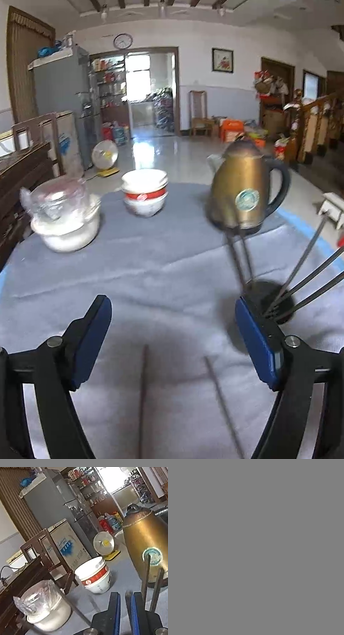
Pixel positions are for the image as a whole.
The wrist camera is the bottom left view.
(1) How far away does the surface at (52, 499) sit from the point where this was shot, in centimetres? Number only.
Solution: 296
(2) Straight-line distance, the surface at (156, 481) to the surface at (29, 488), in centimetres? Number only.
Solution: 302
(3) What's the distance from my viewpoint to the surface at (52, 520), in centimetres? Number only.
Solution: 309
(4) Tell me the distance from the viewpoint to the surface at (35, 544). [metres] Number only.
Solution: 1.81
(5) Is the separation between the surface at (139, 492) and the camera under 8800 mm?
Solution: yes
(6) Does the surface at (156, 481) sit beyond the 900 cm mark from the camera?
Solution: no
